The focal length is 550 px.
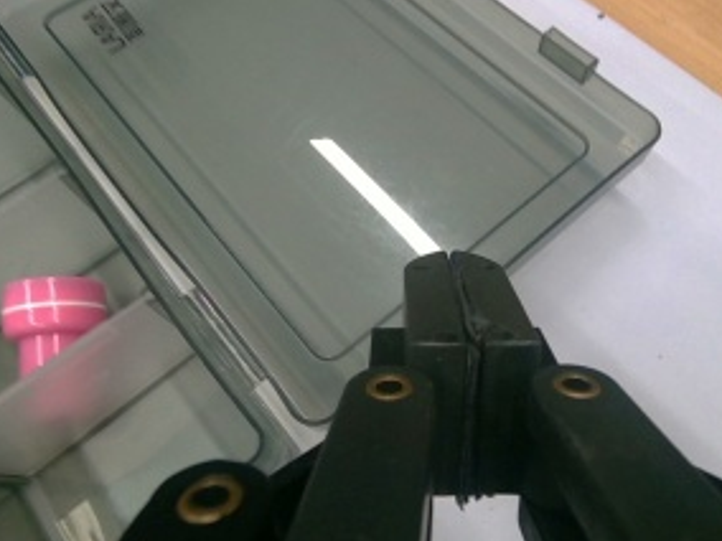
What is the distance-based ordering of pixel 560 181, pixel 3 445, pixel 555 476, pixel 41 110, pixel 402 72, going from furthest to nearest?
pixel 402 72 > pixel 560 181 > pixel 41 110 > pixel 3 445 > pixel 555 476

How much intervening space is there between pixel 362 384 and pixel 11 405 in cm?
10.3

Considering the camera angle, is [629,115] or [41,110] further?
[629,115]

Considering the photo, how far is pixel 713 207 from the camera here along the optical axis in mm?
174

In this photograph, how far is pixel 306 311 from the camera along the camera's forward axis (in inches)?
6.92

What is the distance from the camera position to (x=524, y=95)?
0.658 feet

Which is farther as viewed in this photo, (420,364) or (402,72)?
(402,72)

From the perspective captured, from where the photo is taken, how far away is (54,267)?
0.178 metres

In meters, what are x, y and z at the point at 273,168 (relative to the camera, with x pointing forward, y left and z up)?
(0.199, 0.031, 0.036)

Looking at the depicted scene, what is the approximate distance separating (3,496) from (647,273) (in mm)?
192

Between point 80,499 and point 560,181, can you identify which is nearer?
point 80,499

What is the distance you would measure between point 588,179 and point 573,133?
0.020 metres

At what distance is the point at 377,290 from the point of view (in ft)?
0.580

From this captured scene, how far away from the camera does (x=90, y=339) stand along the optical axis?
136 millimetres

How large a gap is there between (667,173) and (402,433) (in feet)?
0.535

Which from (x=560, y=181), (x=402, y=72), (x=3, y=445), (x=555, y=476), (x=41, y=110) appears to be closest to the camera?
(x=555, y=476)

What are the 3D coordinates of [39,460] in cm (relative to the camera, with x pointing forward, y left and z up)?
(16.0, 8.9, -5.3)

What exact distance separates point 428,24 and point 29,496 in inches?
8.26

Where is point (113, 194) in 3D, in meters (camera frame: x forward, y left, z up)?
(0.152, 0.066, 0.020)

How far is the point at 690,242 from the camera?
0.170 m

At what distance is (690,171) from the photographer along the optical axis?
0.592ft

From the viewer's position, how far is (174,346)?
0.164m

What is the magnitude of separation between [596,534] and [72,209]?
0.162 metres
